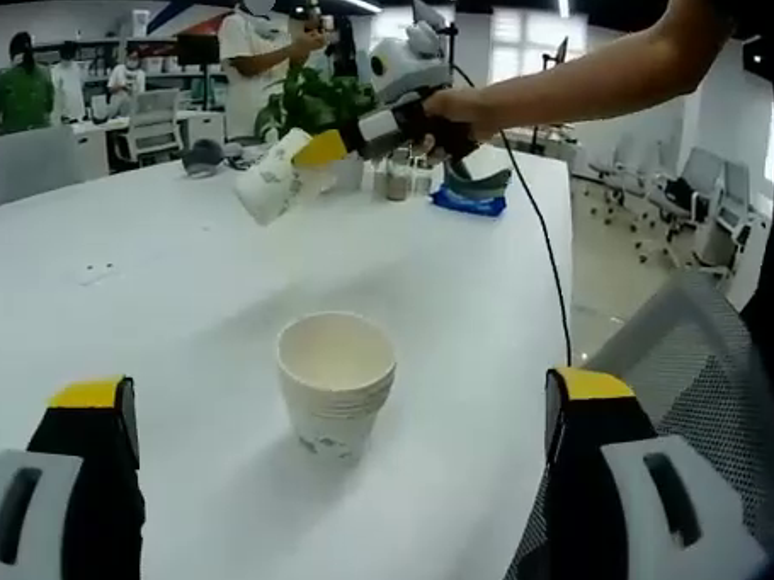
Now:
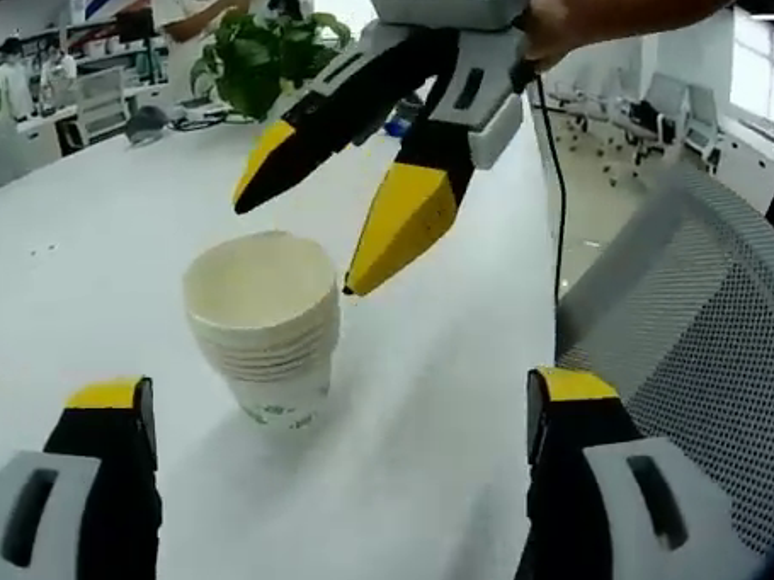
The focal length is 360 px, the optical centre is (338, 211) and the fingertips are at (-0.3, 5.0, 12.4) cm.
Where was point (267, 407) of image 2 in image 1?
[322, 439]
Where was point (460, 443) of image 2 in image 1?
[469, 480]
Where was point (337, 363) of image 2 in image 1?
[381, 411]
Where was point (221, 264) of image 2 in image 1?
[310, 330]
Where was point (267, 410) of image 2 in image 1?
[321, 442]
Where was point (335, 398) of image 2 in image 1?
[373, 439]
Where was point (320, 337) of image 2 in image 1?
[375, 394]
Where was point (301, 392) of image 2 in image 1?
[352, 431]
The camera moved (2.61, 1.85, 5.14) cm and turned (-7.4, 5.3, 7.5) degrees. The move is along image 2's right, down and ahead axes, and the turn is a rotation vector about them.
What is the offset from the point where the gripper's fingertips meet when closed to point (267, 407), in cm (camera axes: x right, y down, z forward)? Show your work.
In image 1: (322, 439)
Lens distortion: too large to triangulate
Depth ~ 16.1 cm
Right of the camera ~ -3.6 cm
Down from the camera ~ 10.0 cm
Offset = (right, down, depth) - fingertips = (-3.6, 10.0, 16.1) - (-0.3, 5.0, 12.4) = (-3.3, 5.0, 3.7) cm
If I closed now, would that point be between the fingertips? no
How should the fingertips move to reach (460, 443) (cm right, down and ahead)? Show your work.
In image 1: (469, 480)
Lens distortion: too large to triangulate
Depth ~ 18.0 cm
Right of the camera ~ 7.5 cm
Down from the camera ~ 14.4 cm
Offset = (right, down, depth) - fingertips = (7.5, 14.4, 18.0) - (-0.3, 5.0, 12.4) = (7.8, 9.4, 5.6) cm
If I closed now, would that point be between the fingertips? no
